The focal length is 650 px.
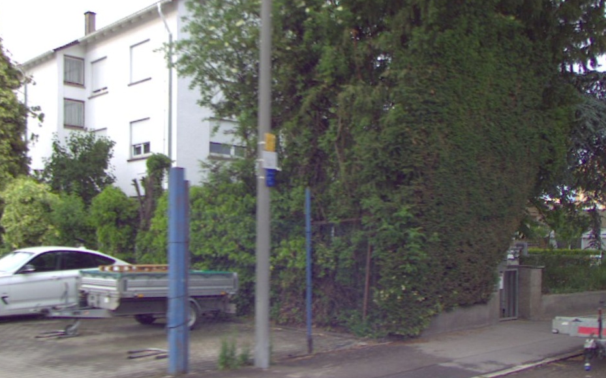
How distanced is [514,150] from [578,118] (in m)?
2.61

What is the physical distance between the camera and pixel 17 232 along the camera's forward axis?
18949mm

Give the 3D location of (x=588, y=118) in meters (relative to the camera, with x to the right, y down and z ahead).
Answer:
(5.51, -1.29, 13.54)

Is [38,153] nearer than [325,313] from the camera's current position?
No

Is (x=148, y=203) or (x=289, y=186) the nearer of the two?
(x=289, y=186)

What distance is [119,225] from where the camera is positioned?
651 inches

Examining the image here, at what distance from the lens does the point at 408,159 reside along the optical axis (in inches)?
401

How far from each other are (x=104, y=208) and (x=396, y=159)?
29.5 feet

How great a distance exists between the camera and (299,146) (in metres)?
12.4

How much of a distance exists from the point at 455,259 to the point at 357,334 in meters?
2.03

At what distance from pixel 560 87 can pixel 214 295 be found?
24.3 ft

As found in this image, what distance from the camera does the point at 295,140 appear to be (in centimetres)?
1251

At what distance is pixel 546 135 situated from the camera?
12893 millimetres

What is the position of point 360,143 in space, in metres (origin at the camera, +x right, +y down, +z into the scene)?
(0.90, -0.70, 10.65)

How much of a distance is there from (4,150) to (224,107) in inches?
493

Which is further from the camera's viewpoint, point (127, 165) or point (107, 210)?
point (127, 165)

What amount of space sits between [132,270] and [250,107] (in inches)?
148

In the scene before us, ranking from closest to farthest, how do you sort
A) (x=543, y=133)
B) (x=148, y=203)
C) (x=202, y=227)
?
(x=543, y=133) → (x=202, y=227) → (x=148, y=203)

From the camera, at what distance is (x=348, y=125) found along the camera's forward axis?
10845 mm

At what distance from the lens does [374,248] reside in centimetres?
1133

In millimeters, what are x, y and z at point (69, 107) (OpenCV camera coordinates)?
(-9623, -3286, 26127)

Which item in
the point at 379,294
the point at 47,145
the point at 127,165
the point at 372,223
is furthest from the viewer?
the point at 47,145

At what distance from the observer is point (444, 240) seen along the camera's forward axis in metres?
10.7
